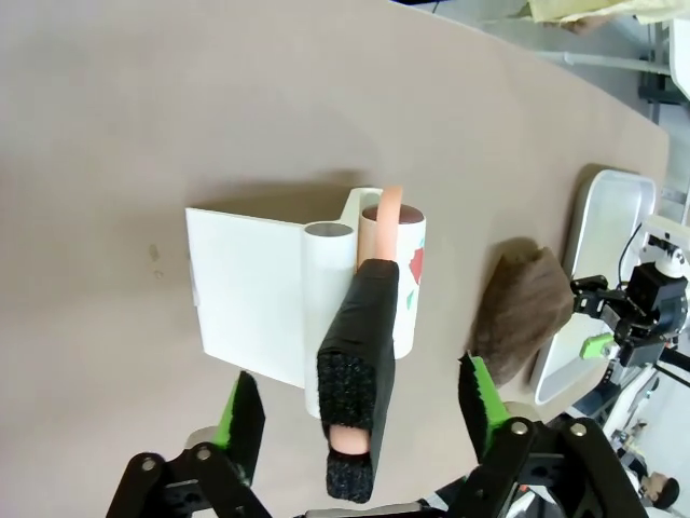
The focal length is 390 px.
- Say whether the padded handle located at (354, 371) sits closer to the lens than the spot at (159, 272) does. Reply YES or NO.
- YES
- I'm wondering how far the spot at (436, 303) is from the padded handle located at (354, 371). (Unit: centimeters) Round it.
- 25 cm
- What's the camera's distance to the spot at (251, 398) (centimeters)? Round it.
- 13 cm
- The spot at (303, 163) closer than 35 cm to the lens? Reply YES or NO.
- YES
